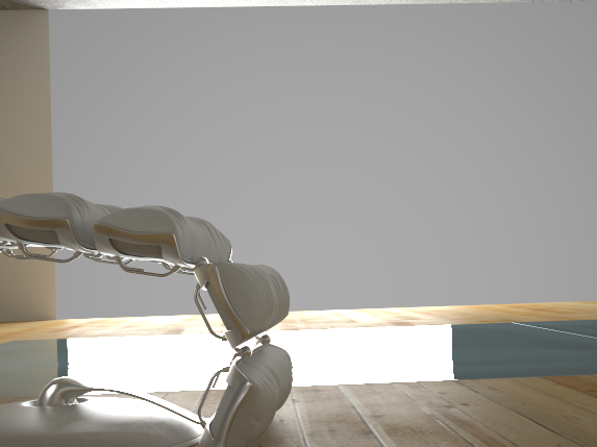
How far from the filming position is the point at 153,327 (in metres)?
5.50

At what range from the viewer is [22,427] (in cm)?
147

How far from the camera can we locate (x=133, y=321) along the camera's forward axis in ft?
21.2

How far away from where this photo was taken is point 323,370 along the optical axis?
8.75 ft

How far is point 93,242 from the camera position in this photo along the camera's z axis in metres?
1.49

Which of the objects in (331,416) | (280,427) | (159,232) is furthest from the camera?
(331,416)

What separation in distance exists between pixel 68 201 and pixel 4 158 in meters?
6.23

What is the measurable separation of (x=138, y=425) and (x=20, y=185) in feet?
20.2

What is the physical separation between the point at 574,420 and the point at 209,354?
1.91 meters

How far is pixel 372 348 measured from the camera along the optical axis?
3394 mm

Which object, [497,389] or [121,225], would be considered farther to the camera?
[497,389]

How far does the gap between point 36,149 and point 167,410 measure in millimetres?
6086

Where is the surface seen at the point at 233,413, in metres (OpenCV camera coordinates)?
(-0.09, 0.27, 1.33)

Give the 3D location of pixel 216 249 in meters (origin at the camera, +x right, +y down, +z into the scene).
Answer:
(-0.15, 0.05, 1.72)

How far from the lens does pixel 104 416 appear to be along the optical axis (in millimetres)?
1531

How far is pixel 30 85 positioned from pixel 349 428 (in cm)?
630

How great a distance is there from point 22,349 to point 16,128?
3739 millimetres

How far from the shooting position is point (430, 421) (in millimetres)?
1685

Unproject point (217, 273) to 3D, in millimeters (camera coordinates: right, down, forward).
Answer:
(-118, 73, 1345)

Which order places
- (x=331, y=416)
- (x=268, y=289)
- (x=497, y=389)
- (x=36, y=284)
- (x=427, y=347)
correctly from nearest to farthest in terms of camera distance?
(x=268, y=289)
(x=331, y=416)
(x=497, y=389)
(x=427, y=347)
(x=36, y=284)

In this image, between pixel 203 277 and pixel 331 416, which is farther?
pixel 331 416

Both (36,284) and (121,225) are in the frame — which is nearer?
(121,225)

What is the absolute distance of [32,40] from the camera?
7.38 m
